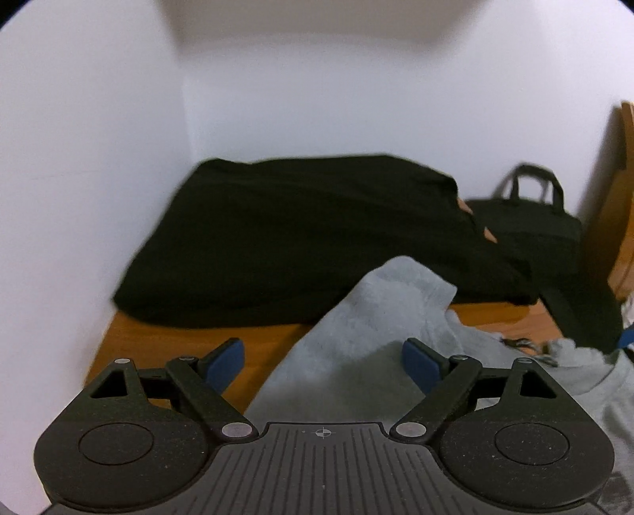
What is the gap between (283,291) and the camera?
0.713ft

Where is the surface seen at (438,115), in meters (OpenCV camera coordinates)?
(0.182, -0.244, 0.401)

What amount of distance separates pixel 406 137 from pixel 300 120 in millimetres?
171

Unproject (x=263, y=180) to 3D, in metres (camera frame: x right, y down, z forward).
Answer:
(-0.071, -0.103, 0.333)

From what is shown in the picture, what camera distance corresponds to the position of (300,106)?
15.47 inches

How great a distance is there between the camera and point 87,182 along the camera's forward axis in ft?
0.561

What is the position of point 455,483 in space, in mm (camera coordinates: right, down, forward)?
(25, 40, 40)

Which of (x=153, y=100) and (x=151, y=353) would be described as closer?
(x=151, y=353)

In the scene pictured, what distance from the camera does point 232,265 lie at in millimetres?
229

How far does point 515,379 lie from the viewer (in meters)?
0.073

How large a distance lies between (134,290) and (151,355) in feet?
0.177

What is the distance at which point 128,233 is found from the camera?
23.8 cm

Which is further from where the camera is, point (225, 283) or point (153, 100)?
point (153, 100)

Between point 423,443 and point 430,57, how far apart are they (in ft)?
1.552

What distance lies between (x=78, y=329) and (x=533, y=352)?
0.355 m

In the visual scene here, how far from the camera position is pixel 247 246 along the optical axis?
0.245m

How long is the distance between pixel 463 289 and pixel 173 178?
14.13 inches

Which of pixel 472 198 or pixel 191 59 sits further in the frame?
pixel 472 198

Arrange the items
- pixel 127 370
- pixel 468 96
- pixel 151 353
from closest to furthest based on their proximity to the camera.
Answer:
pixel 127 370 → pixel 151 353 → pixel 468 96

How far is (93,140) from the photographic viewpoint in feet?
0.555

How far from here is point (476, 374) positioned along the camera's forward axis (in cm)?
8.1

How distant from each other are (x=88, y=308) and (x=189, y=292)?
0.088m

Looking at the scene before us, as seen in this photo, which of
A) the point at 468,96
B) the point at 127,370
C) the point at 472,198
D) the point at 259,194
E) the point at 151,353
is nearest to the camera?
the point at 127,370
